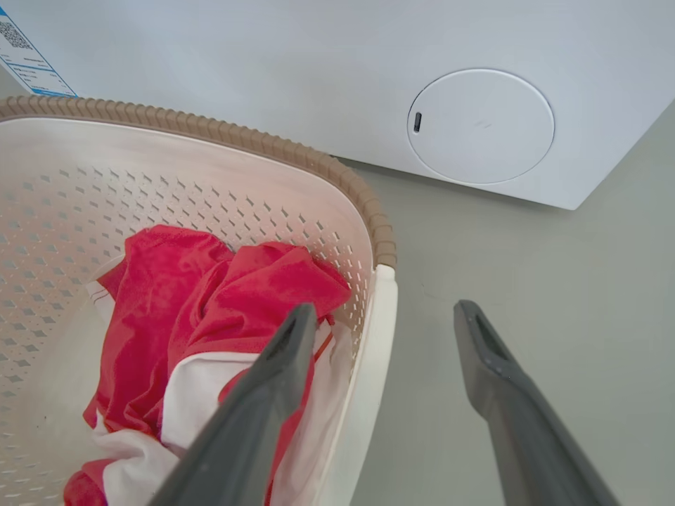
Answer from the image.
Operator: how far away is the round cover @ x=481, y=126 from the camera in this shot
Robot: 0.230m
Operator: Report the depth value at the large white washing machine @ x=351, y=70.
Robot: 0.227m
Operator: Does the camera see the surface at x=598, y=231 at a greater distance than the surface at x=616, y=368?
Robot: yep
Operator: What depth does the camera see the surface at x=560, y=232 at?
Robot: 0.309m
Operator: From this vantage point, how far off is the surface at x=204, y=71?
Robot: 0.278m
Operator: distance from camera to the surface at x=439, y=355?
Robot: 0.281m
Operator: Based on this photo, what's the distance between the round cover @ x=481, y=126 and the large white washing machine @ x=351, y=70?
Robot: 0.095m
